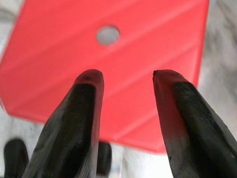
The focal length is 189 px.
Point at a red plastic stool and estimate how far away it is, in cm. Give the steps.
Location: (106, 33)
Edge pixels: (17, 21), (199, 71)
Span in the image = √((199 - 17)² + (71 - 21)²) = 189 px
Actual span ≈ 26.4 cm
Depth = focal length · actual span / span in the image = 189 · 26.4 / 189 = 26.4 cm
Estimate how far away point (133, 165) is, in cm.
62.2
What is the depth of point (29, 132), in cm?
64.1
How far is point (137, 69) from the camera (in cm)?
25.0
